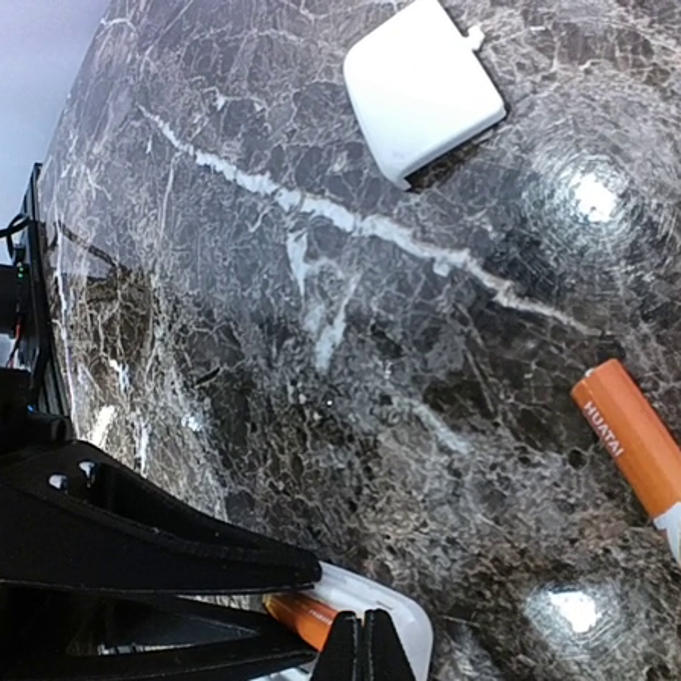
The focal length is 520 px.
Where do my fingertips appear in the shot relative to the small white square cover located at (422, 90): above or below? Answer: Below.
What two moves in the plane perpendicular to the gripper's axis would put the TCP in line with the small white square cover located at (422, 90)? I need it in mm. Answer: Right by 14 mm, up by 98 mm.
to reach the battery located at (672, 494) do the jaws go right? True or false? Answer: True.
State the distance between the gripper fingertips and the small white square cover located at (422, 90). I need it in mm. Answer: 121 mm.
